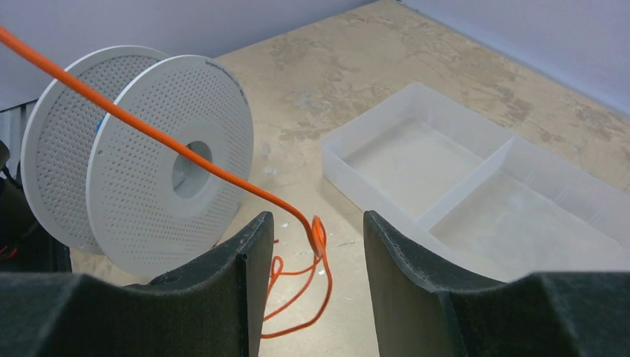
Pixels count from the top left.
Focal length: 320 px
What is the distance between the camera and pixel (463, 259)? Measure in centimetres.
32.8 cm.

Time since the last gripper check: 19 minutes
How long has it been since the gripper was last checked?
It has been 19 minutes since the last gripper check.

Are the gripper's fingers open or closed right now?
The gripper is open, with a gap between its two fingers.

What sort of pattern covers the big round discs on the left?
Rows of small dots

If you stretched a string from pixel (463, 259) straight to the grey perforated spool located at (148, 223), how long would it be? Measure in centimetres.
29.6 cm.

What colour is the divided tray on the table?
The divided tray is white.

Which has more distance from the camera: pixel (348, 17) or pixel (323, 120)?
Pixel (348, 17).

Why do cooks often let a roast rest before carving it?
Resting lets the juices settle back through the meat, so less runs out when it is cut.

In terms of depth, which comes first from the camera: pixel (109, 223) or the grey perforated spool located at (148, 223)?
Pixel (109, 223).

